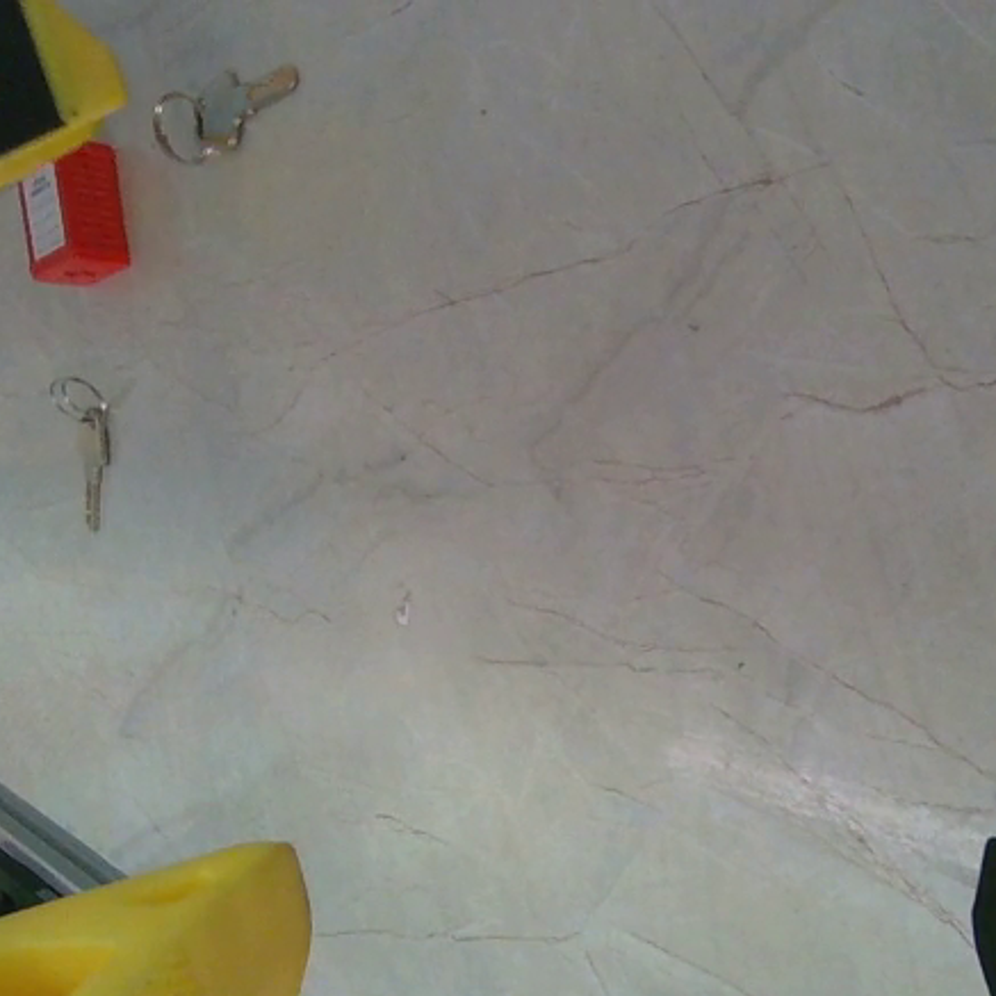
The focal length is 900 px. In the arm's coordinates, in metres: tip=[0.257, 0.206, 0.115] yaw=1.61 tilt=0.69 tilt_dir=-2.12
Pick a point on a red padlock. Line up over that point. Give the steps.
Red padlock: at (74, 194)
Where the gripper would land: (937, 680)
Gap right in the picture ≈ -0.306 m
Gap up in the picture ≈ 0.145 m
Picture right, in the arm's axes = (cos(yaw), sin(yaw)) = (cos(1.61), sin(1.61)) = (-0.039, 0.999)
Picture up, in the arm's axes = (-sin(yaw), cos(yaw)) = (-0.999, -0.039)
Move = gap right * picture right + gap up * picture up = -0.306 * (-0.039, 0.999) + 0.145 * (-0.999, -0.039) = (-0.133, -0.311) m
Goal = tip + move = (0.257, 0.206) + (-0.133, -0.311) = (0.124, -0.105) m
Distance to move = sqrt((-0.133)^2 + (-0.311)^2) = 0.338 m
Already lined up (within 0.02 m)? 0.338 >= 0.02, so no
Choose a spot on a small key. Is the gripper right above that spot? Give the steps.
Small key: at (94, 434)
Where the gripper would land: (937, 680)
Gap right in the picture ≈ -0.345 m
Gap up in the picture ≈ 0.061 m
Picture right, in the arm's axes = (cos(yaw), sin(yaw)) = (cos(1.61), sin(1.61)) = (-0.039, 0.999)
Picture up, in the arm's axes = (-sin(yaw), cos(yaw)) = (-0.999, -0.039)
Move = gap right * picture right + gap up * picture up = -0.345 * (-0.039, 0.999) + 0.061 * (-0.999, -0.039) = (-0.047, -0.347) m
Goal = tip + move = (0.257, 0.206) + (-0.047, -0.347) = (0.210, -0.141) m
Distance to move = sqrt((-0.047)^2 + (-0.347)^2) = 0.350 m
Lined up (within 0.02 m)? 0.350 >= 0.02, so no
